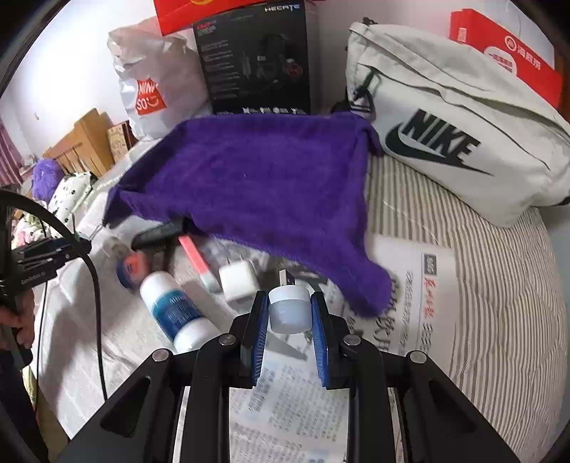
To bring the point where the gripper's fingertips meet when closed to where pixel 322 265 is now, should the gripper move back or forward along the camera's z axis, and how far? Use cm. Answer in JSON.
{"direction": "forward", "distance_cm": 4.1}

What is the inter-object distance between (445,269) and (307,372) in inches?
5.66

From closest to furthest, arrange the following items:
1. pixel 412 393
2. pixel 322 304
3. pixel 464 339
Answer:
1. pixel 412 393
2. pixel 322 304
3. pixel 464 339

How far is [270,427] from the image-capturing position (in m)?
0.109

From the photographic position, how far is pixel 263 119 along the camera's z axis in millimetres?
304

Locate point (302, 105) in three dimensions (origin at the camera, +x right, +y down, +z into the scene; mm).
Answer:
(22, -240, 333)

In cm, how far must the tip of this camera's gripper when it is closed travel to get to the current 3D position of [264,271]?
6.3

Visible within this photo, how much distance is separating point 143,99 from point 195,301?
0.408 m

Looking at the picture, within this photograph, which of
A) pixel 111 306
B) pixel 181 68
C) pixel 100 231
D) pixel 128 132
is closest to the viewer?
pixel 111 306

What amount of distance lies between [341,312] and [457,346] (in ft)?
0.357

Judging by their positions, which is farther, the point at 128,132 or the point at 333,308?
the point at 128,132

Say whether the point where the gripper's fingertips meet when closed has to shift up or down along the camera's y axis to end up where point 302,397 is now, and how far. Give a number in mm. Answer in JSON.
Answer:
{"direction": "down", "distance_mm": 71}

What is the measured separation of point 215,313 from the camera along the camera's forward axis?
0.551 feet

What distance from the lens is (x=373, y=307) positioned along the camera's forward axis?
5.72 inches

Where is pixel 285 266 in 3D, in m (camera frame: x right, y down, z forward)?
(-0.003, 0.021, 0.187)

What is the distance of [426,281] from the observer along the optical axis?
15.7 centimetres

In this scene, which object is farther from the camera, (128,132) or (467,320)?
(128,132)

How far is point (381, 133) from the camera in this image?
0.243m

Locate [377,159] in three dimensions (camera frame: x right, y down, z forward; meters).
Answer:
(0.121, -0.114, 0.271)

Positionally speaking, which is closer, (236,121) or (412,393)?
(412,393)

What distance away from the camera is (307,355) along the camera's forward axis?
143 mm

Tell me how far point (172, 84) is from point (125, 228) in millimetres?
278

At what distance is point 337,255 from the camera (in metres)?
0.155

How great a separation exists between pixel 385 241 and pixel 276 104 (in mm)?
314

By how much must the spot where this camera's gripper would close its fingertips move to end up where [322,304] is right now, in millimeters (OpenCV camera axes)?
(16, -5, -23)

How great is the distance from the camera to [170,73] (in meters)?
0.266

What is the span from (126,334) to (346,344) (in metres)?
0.202
